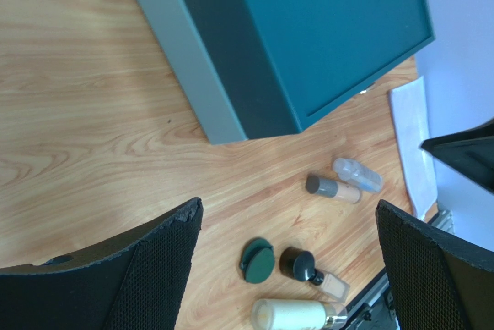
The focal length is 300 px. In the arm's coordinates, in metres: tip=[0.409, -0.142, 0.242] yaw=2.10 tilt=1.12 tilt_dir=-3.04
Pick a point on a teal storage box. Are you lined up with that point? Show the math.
Teal storage box: pixel (272, 60)
Where the gripper would land if lowered vertically: (151, 197)
Offset right in the picture: about 0.042 m
Offset up in the picture: about 0.114 m
Picture right, in the arm's axes = (cos(yaw), sin(yaw)) = (cos(2.10), sin(2.10)) = (-0.505, 0.863)
Picture up, in the arm's axes = (-sin(yaw), cos(yaw)) = (-0.863, -0.505)
Move = offset right * picture right + offset up * picture up = 0.042 * (-0.505, 0.863) + 0.114 * (-0.863, -0.505) = (-0.120, -0.021) m
Goal = tip + move = (0.409, -0.142) + (-0.120, -0.021) = (0.289, -0.163) m
Length of the move = sqrt((-0.120)^2 + (-0.021)^2) = 0.122 m
Lined up (within 0.02 m)? 0.122 >= 0.02, so no
